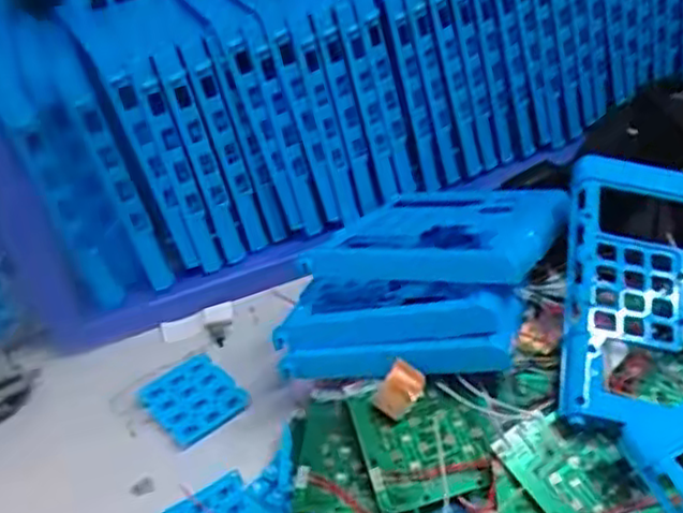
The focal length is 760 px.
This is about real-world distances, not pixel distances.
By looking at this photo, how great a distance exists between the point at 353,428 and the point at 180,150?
0.221 metres

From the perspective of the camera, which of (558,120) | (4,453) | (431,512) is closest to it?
(431,512)

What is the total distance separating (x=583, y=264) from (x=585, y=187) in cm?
5.2

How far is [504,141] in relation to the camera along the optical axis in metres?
0.609

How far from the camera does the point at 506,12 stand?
1.805 feet

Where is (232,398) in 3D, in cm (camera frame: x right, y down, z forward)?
(-6.8, 8.9, 47.9)

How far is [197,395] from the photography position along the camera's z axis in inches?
18.98

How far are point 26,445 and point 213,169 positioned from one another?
21.3cm

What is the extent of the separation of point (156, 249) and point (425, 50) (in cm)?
23.7

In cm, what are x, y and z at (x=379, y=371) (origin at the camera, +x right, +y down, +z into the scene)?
(2.0, 6.3, 41.4)

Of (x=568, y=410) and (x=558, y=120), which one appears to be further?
(x=558, y=120)

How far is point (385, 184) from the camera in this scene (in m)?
0.580

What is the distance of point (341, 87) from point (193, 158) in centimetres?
11.3

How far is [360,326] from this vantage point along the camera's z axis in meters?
0.421

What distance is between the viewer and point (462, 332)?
40.4 centimetres

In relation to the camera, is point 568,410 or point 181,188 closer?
point 568,410

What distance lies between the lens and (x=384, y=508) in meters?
0.375

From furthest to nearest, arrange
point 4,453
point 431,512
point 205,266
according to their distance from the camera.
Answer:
point 205,266 → point 4,453 → point 431,512

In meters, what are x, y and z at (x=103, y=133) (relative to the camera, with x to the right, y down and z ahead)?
(-0.147, -0.076, 0.477)

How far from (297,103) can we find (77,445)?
26.2 centimetres

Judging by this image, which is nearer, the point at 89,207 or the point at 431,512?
the point at 431,512

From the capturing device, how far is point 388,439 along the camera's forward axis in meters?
0.395

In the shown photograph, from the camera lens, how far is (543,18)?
1.851ft
